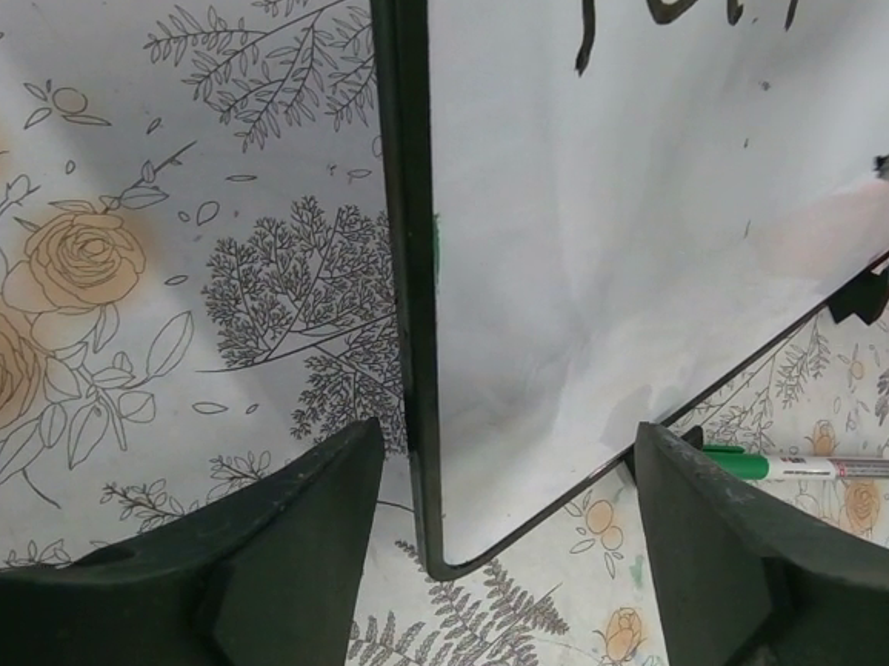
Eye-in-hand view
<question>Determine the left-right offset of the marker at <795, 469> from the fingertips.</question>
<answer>0.123 metres right</answer>
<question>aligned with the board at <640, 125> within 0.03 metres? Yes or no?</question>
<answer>no</answer>
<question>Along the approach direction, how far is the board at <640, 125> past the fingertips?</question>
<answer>about 0.025 metres</answer>
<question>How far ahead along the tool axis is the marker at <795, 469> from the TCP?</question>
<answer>about 0.064 metres</answer>
